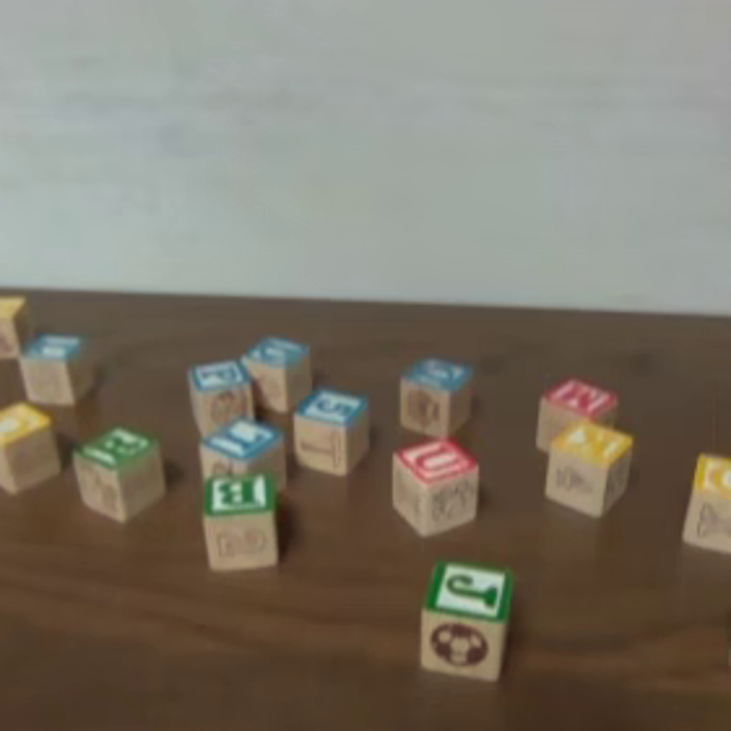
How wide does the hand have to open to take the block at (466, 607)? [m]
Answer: Approx. 0.030m.
